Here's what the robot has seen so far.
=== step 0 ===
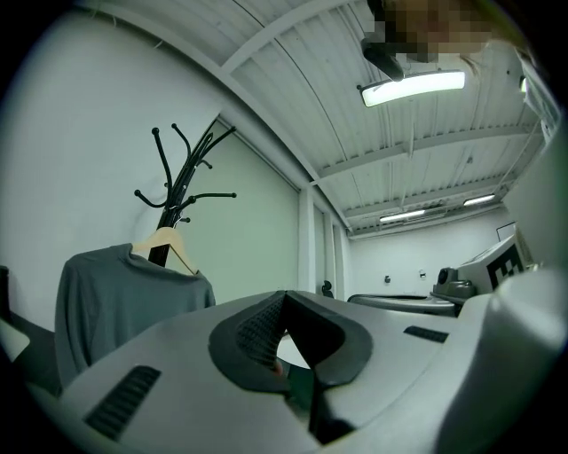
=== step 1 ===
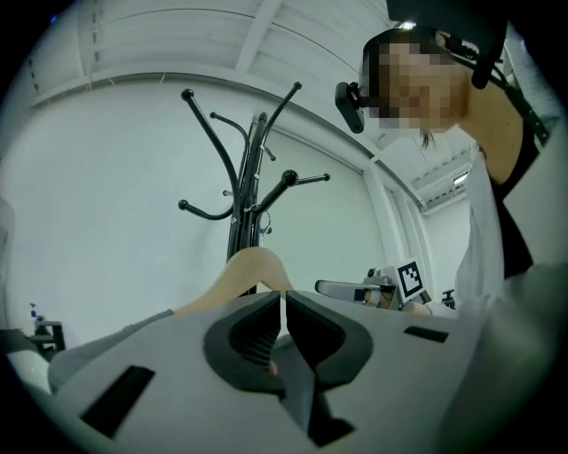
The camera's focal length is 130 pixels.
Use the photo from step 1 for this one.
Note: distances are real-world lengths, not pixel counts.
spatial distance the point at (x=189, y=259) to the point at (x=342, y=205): 125cm
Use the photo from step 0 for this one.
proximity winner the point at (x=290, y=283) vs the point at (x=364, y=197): the point at (x=290, y=283)
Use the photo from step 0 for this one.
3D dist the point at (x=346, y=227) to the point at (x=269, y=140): 377cm
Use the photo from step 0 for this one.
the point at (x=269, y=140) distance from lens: 145cm
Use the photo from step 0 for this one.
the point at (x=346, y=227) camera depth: 426cm
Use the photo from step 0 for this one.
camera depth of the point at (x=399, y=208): 263cm
